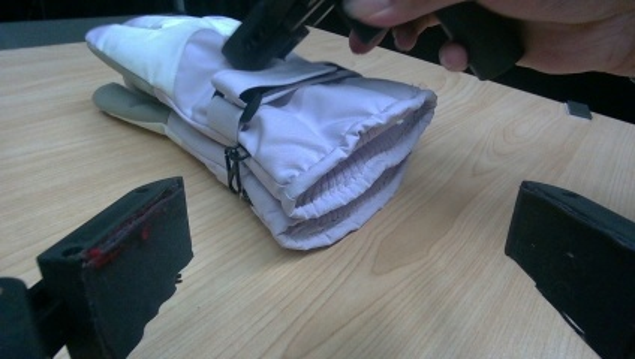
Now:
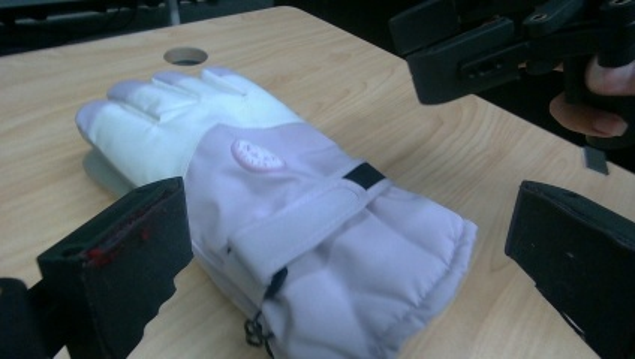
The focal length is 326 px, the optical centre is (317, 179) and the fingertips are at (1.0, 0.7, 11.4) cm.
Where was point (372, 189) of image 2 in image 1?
[341, 71]
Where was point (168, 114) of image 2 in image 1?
[169, 23]
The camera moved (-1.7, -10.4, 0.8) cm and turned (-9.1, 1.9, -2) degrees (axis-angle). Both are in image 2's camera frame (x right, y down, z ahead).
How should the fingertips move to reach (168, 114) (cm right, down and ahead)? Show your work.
Match in image 1: (169, 23)
Lens distortion: small
Without the rotation = (169, 23) rotated by (9.1, -1.9, 2) degrees = (147, -56)
Disparity in y = -56 - 114 = -170 px
Pixels from centre = -56 - 179 = -235 px
Depth = (focal length * move down - pixels from centre * move ahead) / disparity = (326 * (-10.4) - (-235) * 0.8) / (-170) = (-3390.4 - (-188)) / (-170) = -3202.4 / (-170) = 18.8 cm
Right of the camera = (x - centre x) * depth / focal length = (168 - 317) * 18.8 / 326 = -8.6 cm
Down from the camera = (y - centre y) * depth / focal length = (114 - 179) * 18.8 / 326 = -3.7 cm
Offset = (right, down, depth) - fingertips = (-8.6, -3.7, 18.8) - (1.0, 0.7, 11.4) = (-9.6, -4.4, 7.4) cm
Would the fingertips close on that exact spot? no
